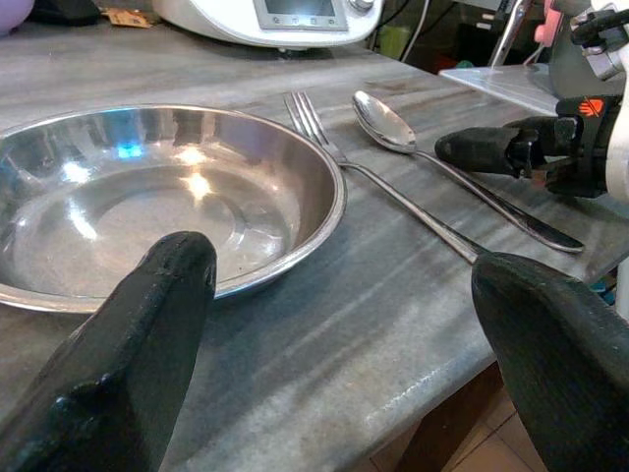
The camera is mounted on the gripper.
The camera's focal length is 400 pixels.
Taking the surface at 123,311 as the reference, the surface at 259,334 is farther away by 8.8 centimetres.
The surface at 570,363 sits 6.5 centimetres from the camera.
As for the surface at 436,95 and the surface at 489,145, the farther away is the surface at 436,95.
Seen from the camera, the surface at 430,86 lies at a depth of 47.1 centimetres.
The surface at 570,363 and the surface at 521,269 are 2.2 centimetres apart.
